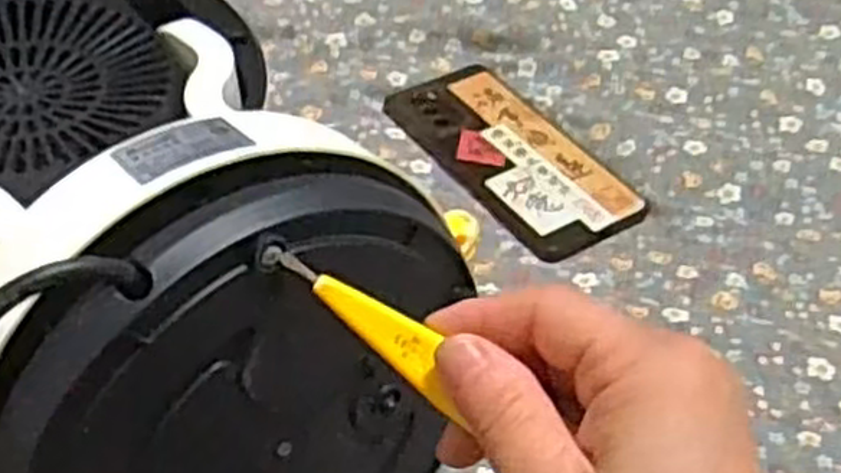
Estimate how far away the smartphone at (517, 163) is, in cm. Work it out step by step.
Edges: (425, 81), (602, 241)
Physical size across the view ≈ 14.1 cm
Apparent size = √((602 − 425)² + (241 − 81)²) = 239 px
Focal length ≈ 990 px
Distance from the camera = focal length × physical size / apparent size = 990 × 14.1 / 239 = 58.4 cm
